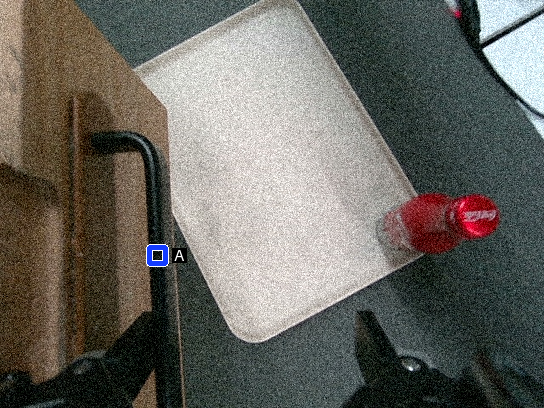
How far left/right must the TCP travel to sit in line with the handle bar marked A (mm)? 39 mm to the left, more or less.
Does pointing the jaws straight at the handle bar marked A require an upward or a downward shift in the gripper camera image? The answer is up.
